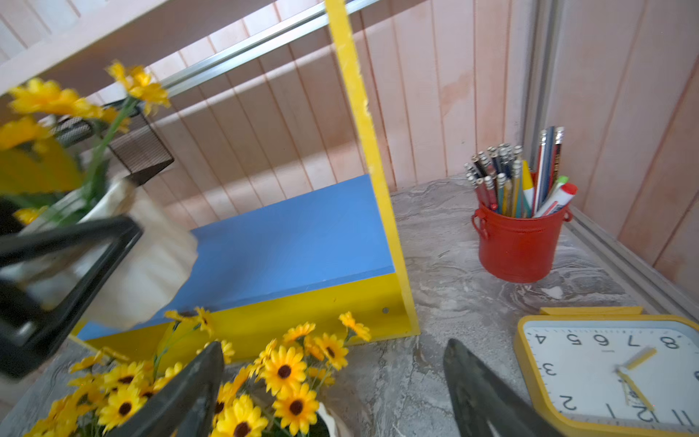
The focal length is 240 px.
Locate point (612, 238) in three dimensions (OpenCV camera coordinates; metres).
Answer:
(0.452, 0.034, 0.398)

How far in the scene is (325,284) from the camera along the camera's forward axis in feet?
0.96

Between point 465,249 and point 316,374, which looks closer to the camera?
point 316,374

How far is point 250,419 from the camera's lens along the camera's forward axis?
0.19 meters

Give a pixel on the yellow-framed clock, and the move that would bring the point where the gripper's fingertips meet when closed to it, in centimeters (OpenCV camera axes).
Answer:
(605,370), offset (26.2, 9.0, 14.2)

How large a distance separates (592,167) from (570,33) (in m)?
0.20

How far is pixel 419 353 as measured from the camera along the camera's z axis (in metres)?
0.33

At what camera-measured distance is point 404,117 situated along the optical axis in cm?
52.6

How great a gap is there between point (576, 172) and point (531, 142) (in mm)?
99

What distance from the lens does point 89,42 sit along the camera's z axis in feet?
0.52

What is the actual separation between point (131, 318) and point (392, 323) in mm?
306

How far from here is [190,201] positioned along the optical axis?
0.69m

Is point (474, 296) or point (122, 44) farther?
point (474, 296)

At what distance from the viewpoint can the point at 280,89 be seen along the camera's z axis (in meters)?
0.52

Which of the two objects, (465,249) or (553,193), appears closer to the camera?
(553,193)

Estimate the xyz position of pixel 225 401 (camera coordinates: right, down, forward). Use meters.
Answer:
(-0.106, 0.167, 0.235)

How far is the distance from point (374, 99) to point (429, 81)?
111mm

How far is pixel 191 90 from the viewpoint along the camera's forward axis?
1.729 ft
